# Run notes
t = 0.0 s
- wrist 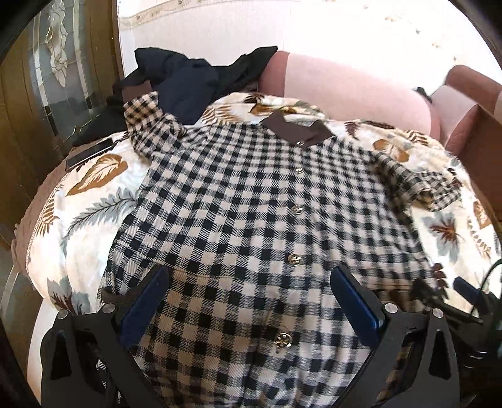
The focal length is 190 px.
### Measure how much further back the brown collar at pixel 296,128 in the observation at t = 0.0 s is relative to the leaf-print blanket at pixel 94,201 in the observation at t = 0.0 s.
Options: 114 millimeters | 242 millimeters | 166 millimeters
166 millimeters

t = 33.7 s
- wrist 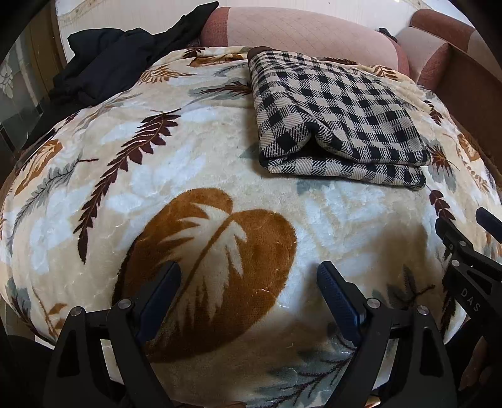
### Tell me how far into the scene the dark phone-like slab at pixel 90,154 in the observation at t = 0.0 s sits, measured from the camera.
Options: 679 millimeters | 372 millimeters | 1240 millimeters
372 millimeters

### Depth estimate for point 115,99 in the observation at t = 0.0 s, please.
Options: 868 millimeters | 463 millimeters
463 millimeters

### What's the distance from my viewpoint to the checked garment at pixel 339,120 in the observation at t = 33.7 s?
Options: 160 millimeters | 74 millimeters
160 millimeters

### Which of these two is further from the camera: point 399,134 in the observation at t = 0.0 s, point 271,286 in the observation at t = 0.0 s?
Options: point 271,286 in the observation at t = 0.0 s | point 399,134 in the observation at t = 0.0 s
point 399,134 in the observation at t = 0.0 s

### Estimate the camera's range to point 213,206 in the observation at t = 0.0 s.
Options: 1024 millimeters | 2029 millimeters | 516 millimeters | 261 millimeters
261 millimeters

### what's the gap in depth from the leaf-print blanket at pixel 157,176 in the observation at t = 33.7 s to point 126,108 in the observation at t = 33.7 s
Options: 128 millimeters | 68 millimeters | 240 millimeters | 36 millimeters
68 millimeters

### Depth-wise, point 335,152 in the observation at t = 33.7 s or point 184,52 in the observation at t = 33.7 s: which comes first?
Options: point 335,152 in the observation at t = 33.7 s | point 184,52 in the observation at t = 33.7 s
point 335,152 in the observation at t = 33.7 s

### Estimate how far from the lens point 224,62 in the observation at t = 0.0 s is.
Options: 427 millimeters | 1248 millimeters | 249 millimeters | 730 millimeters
730 millimeters

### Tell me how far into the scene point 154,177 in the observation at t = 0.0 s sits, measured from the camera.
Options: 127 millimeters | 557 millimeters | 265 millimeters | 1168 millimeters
265 millimeters

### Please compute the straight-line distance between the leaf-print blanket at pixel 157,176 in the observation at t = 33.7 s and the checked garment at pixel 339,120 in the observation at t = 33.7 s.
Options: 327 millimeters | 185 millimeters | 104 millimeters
185 millimeters

